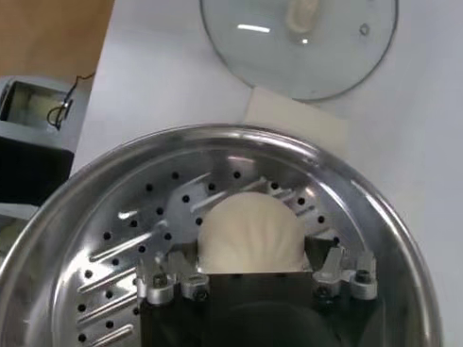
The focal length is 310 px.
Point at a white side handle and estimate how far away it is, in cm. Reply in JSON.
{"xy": [294, 118], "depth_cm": 22.7}
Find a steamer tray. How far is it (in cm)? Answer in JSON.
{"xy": [121, 255], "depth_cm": 26.8}
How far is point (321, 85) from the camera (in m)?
0.44
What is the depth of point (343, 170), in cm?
22.0
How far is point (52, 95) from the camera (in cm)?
95.8
